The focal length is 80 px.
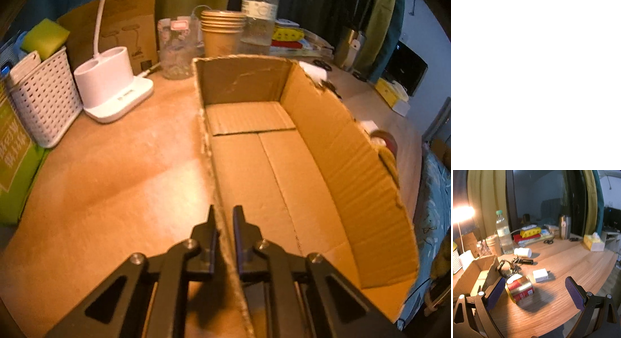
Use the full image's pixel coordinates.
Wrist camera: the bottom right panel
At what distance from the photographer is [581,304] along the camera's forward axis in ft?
0.197

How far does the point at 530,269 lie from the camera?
11.71 inches

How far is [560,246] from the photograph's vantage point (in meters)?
0.429

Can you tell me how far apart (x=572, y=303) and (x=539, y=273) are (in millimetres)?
132

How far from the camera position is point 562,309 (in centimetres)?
15.2

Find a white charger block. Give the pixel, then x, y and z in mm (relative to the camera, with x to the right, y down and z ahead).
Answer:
[540, 275], at (10, 65, 235)

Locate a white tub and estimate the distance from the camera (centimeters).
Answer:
(522,252), 34.6 centimeters

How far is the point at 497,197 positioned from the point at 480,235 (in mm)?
278

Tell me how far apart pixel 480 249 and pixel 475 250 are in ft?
0.313

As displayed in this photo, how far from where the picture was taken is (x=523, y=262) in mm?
320

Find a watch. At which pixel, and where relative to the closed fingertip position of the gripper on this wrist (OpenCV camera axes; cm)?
[505,269], offset (-12.8, 2.7, 17.6)

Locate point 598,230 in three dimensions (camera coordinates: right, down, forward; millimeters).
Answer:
(758, -293, 733)

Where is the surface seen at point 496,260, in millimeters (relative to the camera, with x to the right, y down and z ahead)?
(-134, 20, 238)

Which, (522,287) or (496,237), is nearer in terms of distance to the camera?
(522,287)

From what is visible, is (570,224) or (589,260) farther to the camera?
(570,224)

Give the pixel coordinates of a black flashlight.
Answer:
[525,262]

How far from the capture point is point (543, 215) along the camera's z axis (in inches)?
30.22

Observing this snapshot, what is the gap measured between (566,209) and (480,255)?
115.8 centimetres

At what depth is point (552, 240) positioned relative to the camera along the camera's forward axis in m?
0.508

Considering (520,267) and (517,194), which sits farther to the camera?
(517,194)

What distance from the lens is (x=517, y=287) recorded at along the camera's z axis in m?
0.163
